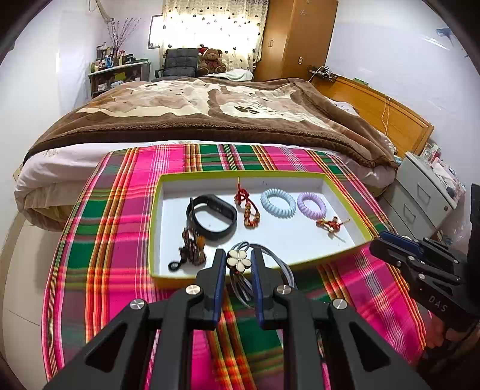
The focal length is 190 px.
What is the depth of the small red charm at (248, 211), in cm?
25.1
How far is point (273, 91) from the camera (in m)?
1.31
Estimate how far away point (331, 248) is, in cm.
22.7
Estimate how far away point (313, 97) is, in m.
1.18
